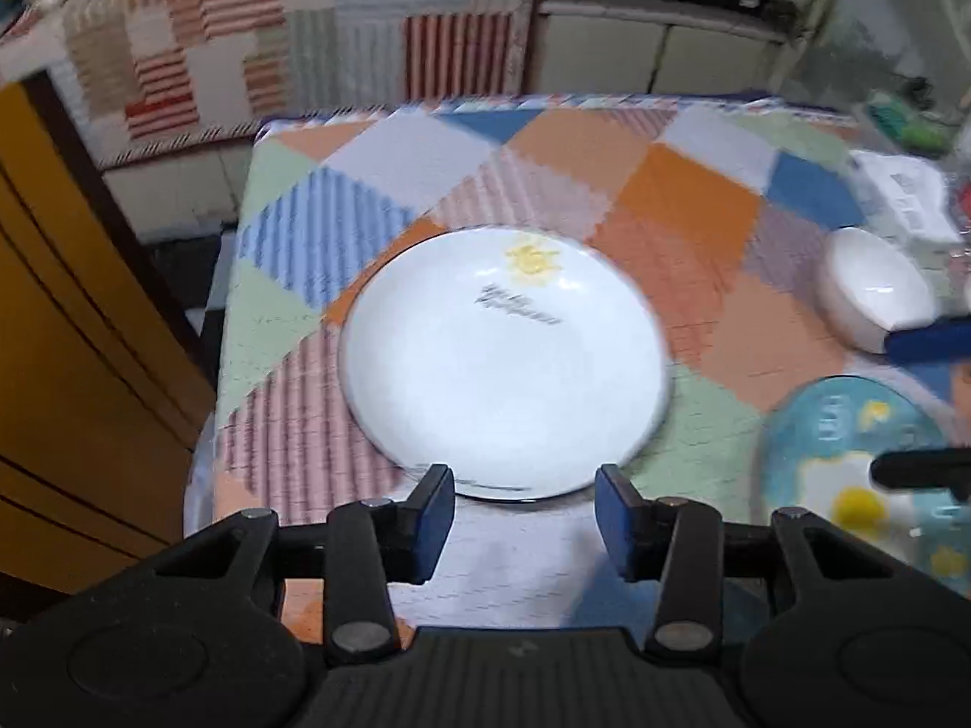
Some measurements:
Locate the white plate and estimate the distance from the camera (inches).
(505, 364), 14.3 inches
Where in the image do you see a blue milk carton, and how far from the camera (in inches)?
The camera can't see the blue milk carton from here.
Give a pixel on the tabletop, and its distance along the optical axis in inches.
(698, 204), 19.1 inches
